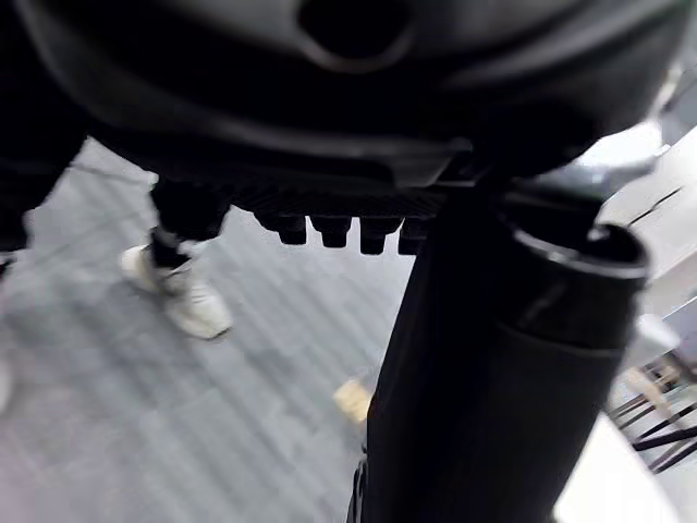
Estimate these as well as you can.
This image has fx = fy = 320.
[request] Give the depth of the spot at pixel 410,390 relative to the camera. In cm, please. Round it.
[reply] 6 centimetres
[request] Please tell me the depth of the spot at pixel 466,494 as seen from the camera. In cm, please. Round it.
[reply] 6 centimetres
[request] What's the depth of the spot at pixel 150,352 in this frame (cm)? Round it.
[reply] 71 centimetres
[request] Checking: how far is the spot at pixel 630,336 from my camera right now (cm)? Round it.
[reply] 5 centimetres
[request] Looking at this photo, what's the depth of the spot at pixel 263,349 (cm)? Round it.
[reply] 90 centimetres
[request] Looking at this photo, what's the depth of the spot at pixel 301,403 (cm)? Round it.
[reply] 86 centimetres
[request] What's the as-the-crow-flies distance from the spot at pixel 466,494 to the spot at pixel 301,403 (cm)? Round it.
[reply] 87 centimetres
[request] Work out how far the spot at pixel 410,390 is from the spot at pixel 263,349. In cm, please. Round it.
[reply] 90 centimetres
